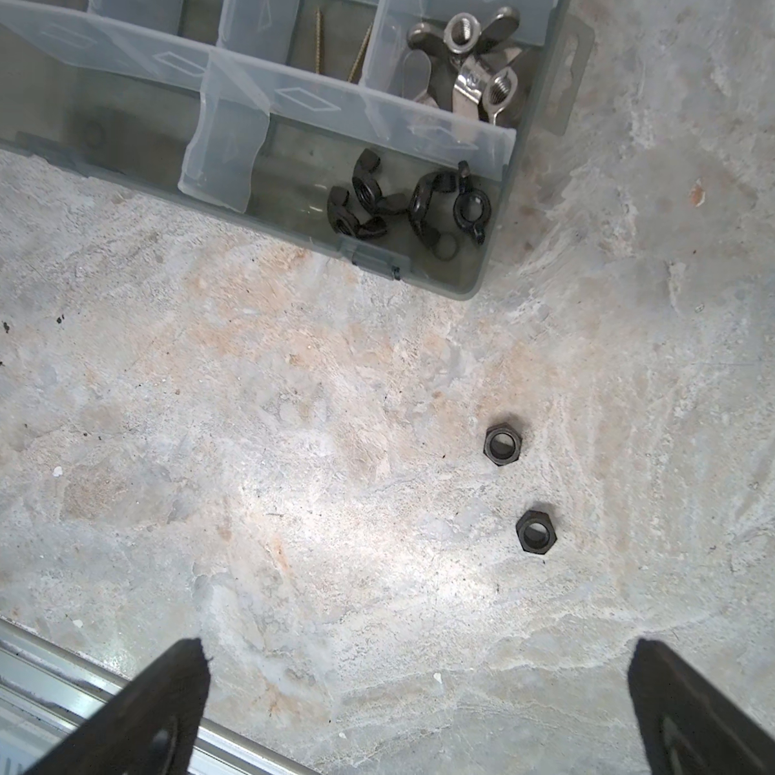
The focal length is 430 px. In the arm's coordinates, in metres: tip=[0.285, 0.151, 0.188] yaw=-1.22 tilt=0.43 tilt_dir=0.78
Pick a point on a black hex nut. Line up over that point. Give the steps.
Black hex nut: pixel (537, 537)
Going straight down, the gripper lands at: (465, 482)
Offset right in the image ≈ 0.043 m
Offset up in the image ≈ -0.028 m
Image right, in the arm's axes = (cos(yaw), sin(yaw)) = (cos(-1.22), sin(-1.22)) = (0.344, -0.939)
Image up, in the arm's axes = (-sin(yaw), cos(yaw)) = (0.939, 0.344)
Move = offset right × image right + offset up × image up = 0.043 × (0.344, -0.939) + (-0.028) × (0.939, 0.344) = (-0.012, -0.050) m
Goal = tip + move = (0.285, 0.151) + (-0.012, -0.050) = (0.273, 0.101) m
Length of the move = √((-0.012)² + (-0.050)²) = 0.051 m
Lined up to begin with (within 0.02 m)? 0.051 ≥ 0.02, so no
